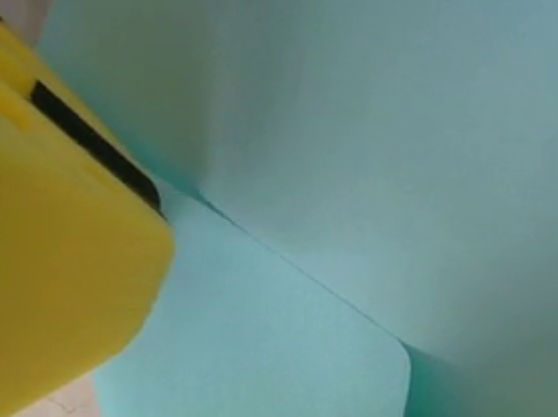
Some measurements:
Query: If you stretched a string from the spot at pixel (75, 264) straight to the spot at pixel (476, 246), how long would it be?
Result: Approx. 1.7 in
Query: distance camera the spot at pixel (403, 137)
Result: Approx. 3.6 in
Query: Can you tell how far the spot at pixel (79, 23) is from the camera?
Result: Approx. 4.6 in
